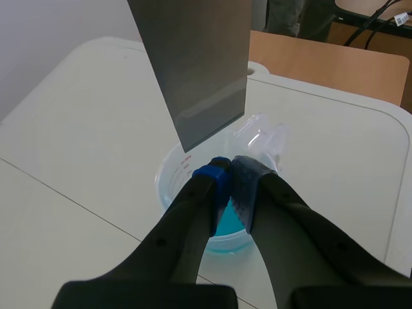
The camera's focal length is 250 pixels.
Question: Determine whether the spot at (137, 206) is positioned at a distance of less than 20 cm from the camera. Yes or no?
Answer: no

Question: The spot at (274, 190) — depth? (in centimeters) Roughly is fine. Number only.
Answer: 10

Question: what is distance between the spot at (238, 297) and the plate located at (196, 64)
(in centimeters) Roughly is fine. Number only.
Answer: 21

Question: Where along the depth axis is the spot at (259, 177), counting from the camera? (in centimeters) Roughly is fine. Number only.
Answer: 11

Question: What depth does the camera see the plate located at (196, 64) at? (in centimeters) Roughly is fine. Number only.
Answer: 12

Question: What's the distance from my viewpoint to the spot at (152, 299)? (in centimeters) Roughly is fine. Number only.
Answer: 4

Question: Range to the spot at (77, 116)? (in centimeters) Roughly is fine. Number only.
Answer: 38

